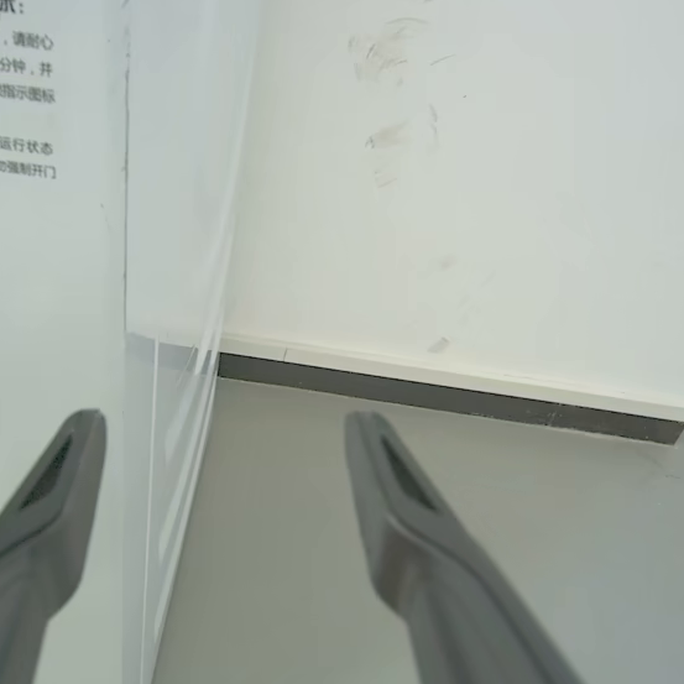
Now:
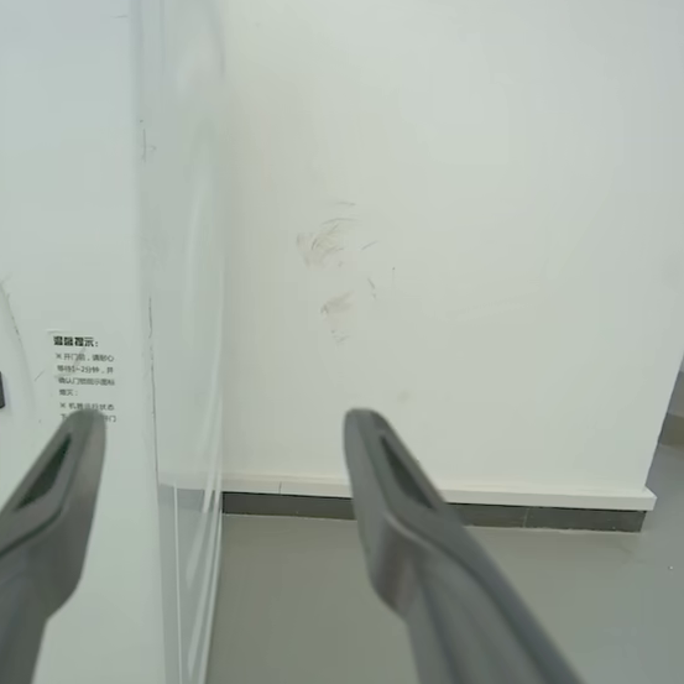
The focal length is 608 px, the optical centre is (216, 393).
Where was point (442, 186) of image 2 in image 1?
out of view
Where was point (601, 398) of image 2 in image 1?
[675, 291]
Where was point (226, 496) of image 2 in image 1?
[224, 358]
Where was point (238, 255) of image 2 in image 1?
[271, 55]
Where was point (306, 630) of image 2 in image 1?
[297, 512]
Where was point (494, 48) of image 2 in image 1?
out of view
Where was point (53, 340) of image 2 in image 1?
out of view
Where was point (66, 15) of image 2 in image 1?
out of view
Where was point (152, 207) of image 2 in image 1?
out of view
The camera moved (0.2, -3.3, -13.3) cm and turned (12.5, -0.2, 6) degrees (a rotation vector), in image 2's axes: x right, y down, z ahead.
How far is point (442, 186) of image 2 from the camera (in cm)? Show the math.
Same point in image 1: out of view, so can't triangulate
Estimated depth ≈ 85.3 cm
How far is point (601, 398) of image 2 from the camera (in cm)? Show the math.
Same point in image 1: (675, 291)
Lens distortion: too large to triangulate
Estimated depth ≈ 93.3 cm
